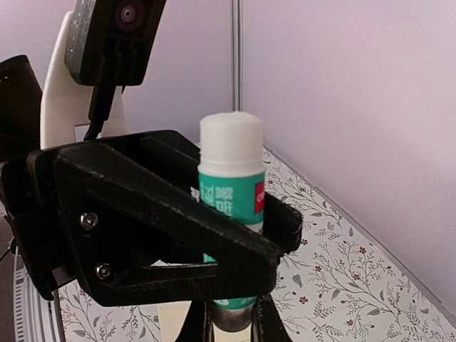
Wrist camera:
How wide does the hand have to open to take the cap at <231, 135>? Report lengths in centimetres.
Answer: around 1.6 cm
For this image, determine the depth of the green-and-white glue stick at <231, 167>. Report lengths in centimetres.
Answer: around 6.1 cm
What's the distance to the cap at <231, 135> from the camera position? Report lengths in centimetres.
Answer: around 5.9 cm
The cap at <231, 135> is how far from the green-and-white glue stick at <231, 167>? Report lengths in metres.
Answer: around 0.008 m
